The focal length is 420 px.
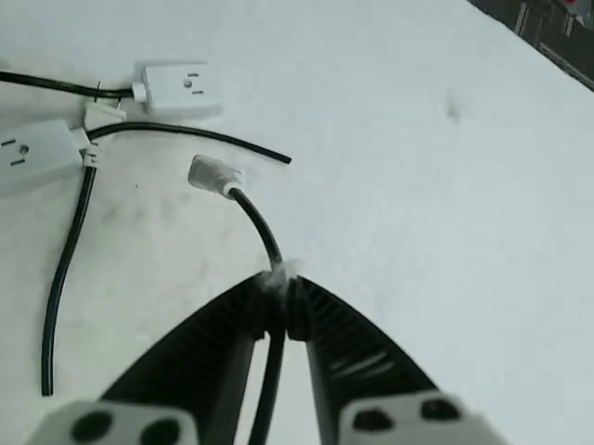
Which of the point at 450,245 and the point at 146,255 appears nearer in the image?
the point at 146,255

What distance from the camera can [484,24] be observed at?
1.261 feet

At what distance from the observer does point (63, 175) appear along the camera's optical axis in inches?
9.57

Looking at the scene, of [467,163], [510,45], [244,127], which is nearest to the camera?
[244,127]

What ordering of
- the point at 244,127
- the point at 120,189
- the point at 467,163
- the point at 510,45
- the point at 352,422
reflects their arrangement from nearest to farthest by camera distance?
the point at 352,422
the point at 120,189
the point at 244,127
the point at 467,163
the point at 510,45

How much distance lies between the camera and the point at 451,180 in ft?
1.09

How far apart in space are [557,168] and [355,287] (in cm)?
22.8

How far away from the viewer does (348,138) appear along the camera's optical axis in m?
0.31

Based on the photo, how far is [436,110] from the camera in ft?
1.13

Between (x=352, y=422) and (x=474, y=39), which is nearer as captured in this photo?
(x=352, y=422)

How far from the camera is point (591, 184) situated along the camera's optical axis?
0.38 m

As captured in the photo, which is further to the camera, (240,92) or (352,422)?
(240,92)

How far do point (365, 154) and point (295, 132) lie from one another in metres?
0.06

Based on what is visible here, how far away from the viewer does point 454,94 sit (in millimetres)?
354

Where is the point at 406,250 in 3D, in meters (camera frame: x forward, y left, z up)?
(0.305, -0.083, -0.025)

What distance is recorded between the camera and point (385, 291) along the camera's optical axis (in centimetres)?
29.2

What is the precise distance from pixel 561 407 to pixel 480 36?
31.4cm

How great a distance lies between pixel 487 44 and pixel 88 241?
0.36 meters

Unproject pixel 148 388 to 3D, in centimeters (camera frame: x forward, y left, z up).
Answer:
(8.3, 2.8, -3.4)

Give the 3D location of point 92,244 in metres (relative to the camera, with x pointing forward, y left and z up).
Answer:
(0.240, 0.113, -0.016)

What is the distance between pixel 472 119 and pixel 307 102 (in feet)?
0.48

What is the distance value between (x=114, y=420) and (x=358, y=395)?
0.04 metres

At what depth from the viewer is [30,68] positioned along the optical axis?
0.25m
